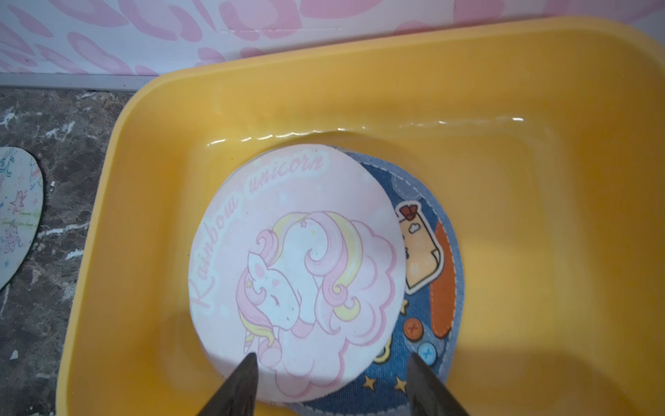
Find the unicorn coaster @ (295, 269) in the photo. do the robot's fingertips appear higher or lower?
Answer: lower
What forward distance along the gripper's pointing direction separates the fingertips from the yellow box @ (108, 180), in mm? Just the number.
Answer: 96
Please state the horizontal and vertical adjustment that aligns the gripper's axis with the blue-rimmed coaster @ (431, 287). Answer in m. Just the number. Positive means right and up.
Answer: +0.07, -0.03
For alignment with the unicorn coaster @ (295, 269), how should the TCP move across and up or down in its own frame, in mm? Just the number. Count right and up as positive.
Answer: -31, -31
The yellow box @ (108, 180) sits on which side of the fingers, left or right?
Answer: left
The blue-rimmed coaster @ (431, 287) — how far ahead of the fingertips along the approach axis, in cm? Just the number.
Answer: 6
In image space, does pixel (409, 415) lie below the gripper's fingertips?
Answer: yes
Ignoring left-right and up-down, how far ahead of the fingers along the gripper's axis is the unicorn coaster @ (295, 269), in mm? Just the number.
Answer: 78
